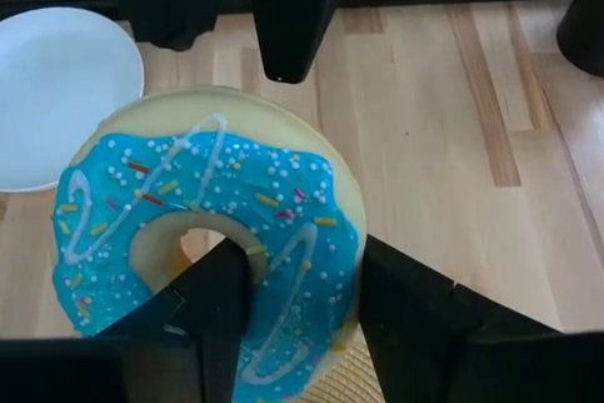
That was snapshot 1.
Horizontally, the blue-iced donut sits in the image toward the left.
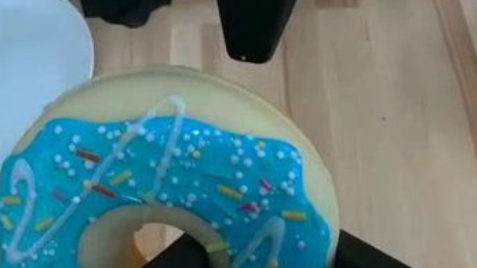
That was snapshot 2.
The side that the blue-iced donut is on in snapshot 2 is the left.
